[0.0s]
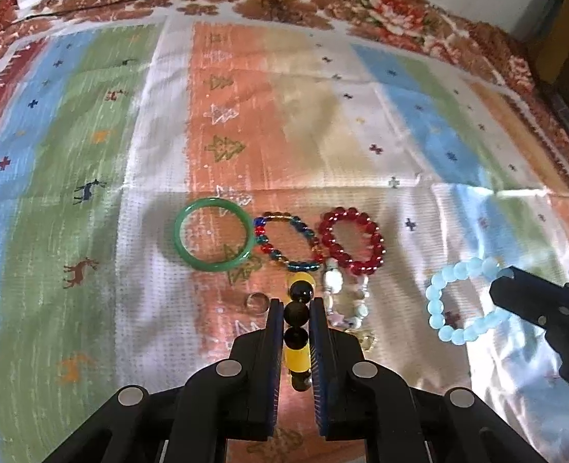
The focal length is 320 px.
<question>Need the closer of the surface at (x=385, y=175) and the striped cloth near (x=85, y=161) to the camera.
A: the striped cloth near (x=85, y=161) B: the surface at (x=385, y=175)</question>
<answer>A: the striped cloth near (x=85, y=161)</answer>
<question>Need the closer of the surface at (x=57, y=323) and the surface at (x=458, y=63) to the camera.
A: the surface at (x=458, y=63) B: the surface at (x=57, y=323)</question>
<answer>B: the surface at (x=57, y=323)</answer>
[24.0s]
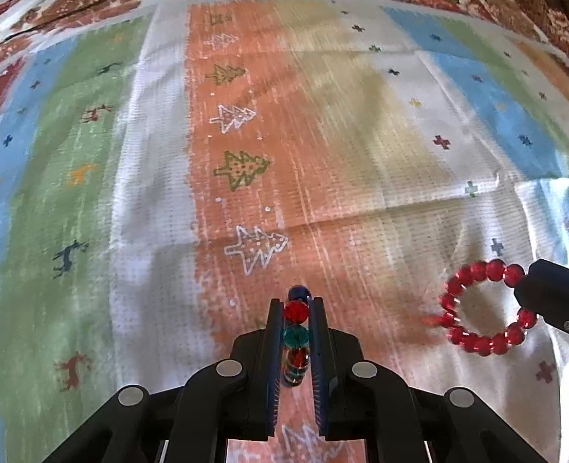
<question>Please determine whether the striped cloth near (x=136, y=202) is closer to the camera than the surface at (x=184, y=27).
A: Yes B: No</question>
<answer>A: Yes</answer>
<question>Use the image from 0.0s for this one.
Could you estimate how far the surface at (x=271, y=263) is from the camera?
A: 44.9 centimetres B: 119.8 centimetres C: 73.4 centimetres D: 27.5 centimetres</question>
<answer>D: 27.5 centimetres</answer>
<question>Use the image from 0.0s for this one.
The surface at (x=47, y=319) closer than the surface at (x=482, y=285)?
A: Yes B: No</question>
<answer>A: Yes</answer>
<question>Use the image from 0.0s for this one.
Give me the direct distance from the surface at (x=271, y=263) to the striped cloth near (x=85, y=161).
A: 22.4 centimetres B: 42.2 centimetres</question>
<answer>A: 22.4 centimetres</answer>
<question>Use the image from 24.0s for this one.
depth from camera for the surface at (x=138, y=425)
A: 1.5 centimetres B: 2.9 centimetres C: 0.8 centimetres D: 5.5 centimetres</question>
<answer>D: 5.5 centimetres</answer>
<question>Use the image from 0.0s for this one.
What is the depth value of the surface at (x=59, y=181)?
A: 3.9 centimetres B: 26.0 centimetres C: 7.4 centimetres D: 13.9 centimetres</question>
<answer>B: 26.0 centimetres</answer>
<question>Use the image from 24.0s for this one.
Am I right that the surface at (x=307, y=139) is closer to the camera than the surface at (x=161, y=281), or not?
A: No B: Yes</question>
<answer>A: No</answer>
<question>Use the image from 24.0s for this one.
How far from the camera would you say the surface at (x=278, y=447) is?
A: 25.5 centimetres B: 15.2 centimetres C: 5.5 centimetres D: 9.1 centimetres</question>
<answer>B: 15.2 centimetres</answer>
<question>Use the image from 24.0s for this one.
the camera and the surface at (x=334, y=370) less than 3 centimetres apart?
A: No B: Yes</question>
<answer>A: No</answer>
